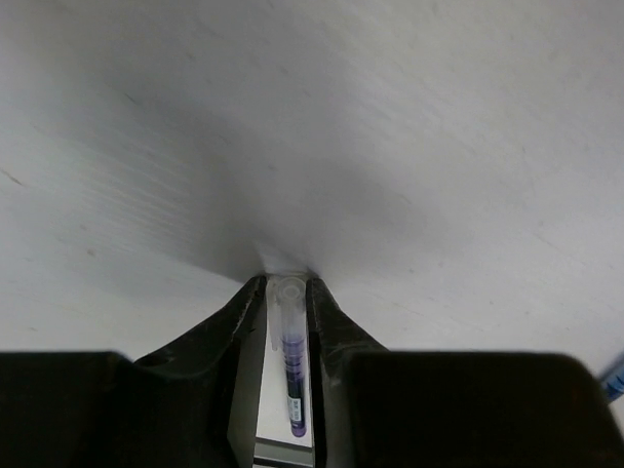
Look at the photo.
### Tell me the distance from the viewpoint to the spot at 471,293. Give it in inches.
approx. 6.1 inches

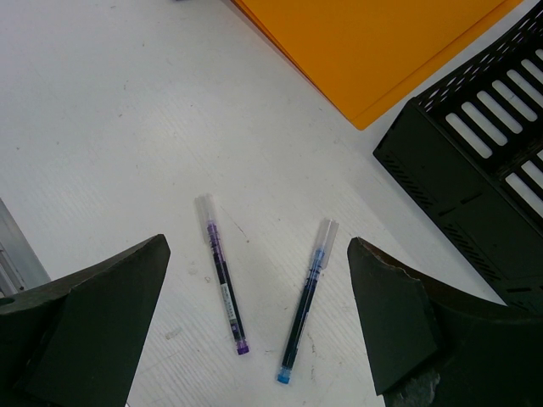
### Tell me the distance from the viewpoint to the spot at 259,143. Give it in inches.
approx. 12.9 inches

